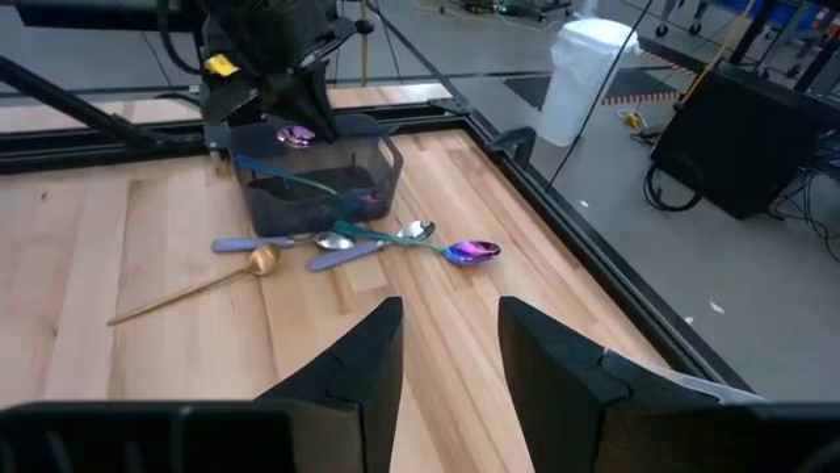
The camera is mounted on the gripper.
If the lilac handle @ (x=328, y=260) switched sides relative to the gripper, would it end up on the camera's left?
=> no
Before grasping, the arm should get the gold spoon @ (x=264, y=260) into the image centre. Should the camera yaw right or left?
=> left
